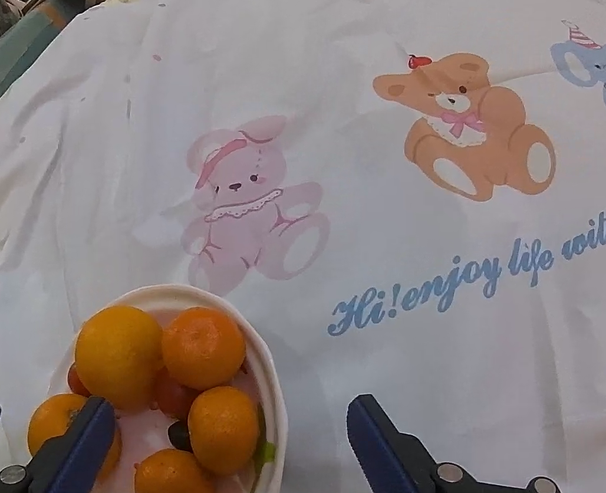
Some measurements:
The distance from the camera to pixel (289, 333) is 20 centimeters.
As the crow flies, pixel (320, 169) to pixel (289, 333) is 11 centimeters.
The distance between the lens and pixel (335, 38) is 29 centimeters.
The Euclidean distance from pixel (352, 117) to pixel (513, 197) measures 12 centimeters.
